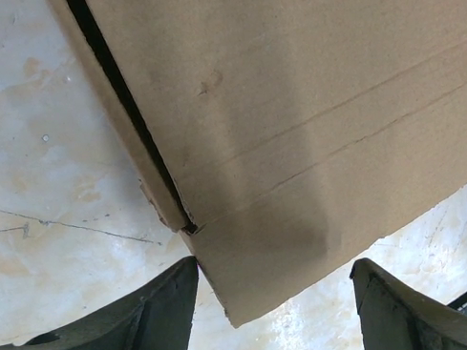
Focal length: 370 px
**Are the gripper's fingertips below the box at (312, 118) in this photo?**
Yes

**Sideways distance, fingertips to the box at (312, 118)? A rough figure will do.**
0.01 metres to the right

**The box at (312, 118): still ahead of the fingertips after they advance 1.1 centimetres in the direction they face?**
Yes

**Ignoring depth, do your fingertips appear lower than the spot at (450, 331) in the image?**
No

